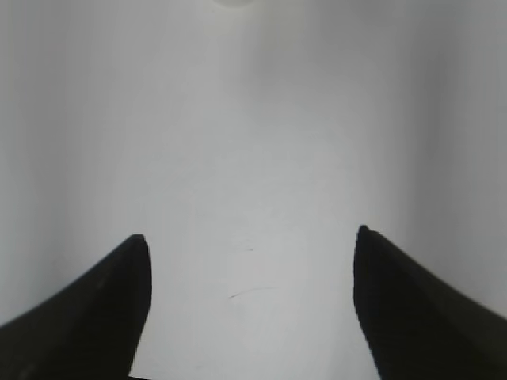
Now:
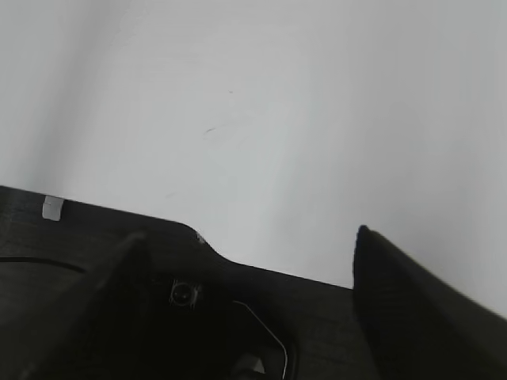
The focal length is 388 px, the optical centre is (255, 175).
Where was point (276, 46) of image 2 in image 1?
[302, 190]
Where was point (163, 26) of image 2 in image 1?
[159, 167]
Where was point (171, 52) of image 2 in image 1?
[176, 201]
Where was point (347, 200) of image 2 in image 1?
hidden
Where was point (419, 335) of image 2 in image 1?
on the gripper
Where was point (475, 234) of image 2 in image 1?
out of view
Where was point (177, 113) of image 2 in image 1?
[198, 273]
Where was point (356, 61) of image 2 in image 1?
[400, 209]
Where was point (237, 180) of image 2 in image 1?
[275, 343]
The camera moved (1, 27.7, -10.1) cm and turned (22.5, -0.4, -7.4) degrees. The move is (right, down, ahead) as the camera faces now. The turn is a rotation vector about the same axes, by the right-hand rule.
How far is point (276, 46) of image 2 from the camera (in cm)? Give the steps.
Same point in image 1: (302, 190)
Lens distortion: small
Corrected for the turn = (302, 190) rotated by (-22.5, 0.4, 7.4) degrees = (297, 360)
Parallax in y = 360 − 46 = 314 px
Pixels from centre = 360 − 175 = 185 px
Depth = (focal length × move down − pixels from centre × move ahead) / parallax = (388 × 27.7 − 185 × (-10.1)) / 314 = (10747.6 − (-1868.5)) / 314 = 12616.1 / 314 = 40.2 cm
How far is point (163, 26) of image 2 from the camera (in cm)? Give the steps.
Same point in image 1: (159, 167)
Lens distortion: small
Corrected for the turn = (159, 167) rotated by (-22.5, 0.4, 7.4) degrees = (147, 312)
Parallax in y = 312 − 26 = 286 px
Pixels from centre = 312 − 175 = 137 px
Depth = (focal length × move down − pixels from centre × move ahead) / parallax = (388 × 27.7 − 137 × (-10.1)) / 286 = (10747.6 − (-1383.7)) / 286 = 12131.3 / 286 = 42.4 cm
